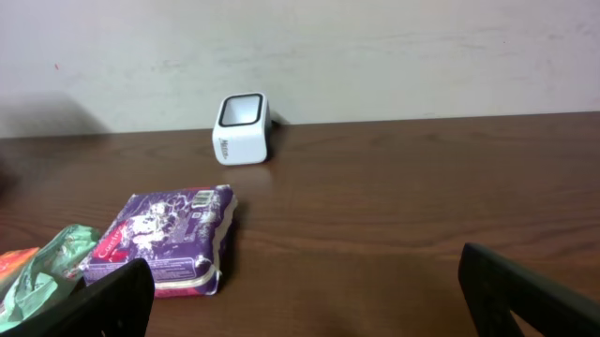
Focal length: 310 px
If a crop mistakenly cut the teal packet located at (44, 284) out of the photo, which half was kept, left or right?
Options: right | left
right
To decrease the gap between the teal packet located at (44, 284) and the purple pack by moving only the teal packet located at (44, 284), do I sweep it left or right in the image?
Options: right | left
right
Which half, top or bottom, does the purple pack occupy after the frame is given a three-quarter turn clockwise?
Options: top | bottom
bottom
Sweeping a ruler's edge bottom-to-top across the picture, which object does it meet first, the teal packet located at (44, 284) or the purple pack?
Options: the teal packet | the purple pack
the teal packet
